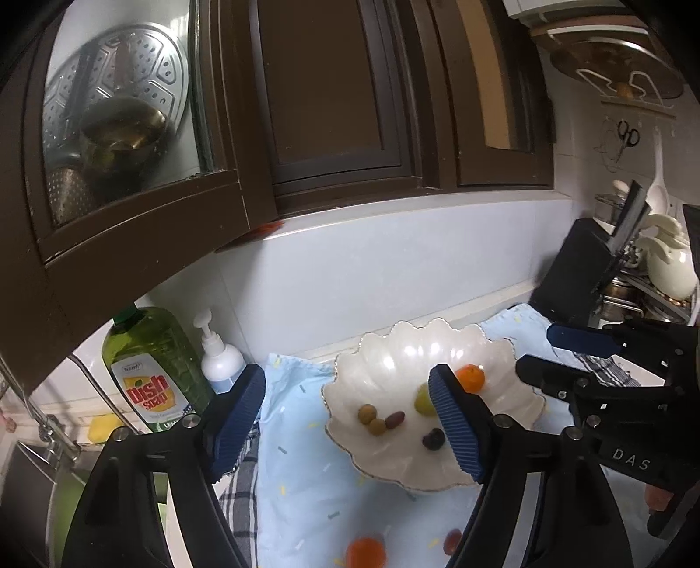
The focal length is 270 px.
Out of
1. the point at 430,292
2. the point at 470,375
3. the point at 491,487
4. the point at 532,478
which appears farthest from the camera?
the point at 430,292

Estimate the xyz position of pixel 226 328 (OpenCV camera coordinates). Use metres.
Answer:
(-0.173, 0.045, 0.358)

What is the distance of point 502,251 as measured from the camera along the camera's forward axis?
45.5 centimetres

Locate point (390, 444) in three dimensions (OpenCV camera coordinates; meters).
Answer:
(0.055, 0.189, 0.305)

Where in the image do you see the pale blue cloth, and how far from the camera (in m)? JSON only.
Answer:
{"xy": [298, 476], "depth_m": 0.279}

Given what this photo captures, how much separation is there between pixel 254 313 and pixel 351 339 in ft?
0.527

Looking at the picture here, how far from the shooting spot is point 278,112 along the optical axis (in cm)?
38.1

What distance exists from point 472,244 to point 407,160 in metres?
0.210

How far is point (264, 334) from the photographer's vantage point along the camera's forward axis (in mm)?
383

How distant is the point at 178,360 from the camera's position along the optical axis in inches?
10.22

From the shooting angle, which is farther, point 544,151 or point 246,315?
point 544,151

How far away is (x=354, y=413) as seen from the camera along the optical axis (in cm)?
34.0

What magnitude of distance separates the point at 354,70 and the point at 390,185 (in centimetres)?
24.8

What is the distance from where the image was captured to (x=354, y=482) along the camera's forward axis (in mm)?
267

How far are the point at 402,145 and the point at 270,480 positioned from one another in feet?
1.954

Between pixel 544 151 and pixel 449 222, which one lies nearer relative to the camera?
pixel 449 222

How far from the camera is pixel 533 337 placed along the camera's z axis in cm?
41.8

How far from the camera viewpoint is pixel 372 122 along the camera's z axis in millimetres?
434
